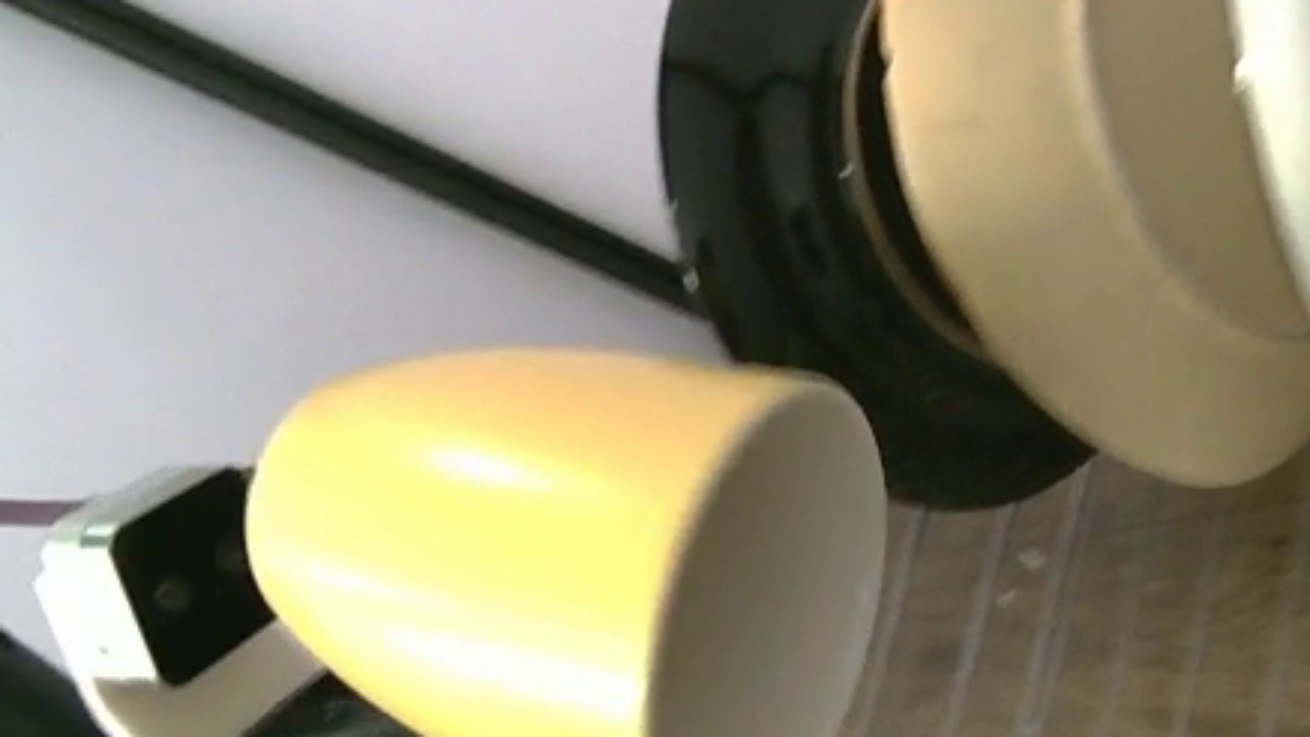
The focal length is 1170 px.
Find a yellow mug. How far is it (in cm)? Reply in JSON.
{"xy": [565, 603], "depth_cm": 16.6}
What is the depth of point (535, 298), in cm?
87.4
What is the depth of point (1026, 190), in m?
0.253
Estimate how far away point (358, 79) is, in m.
0.769
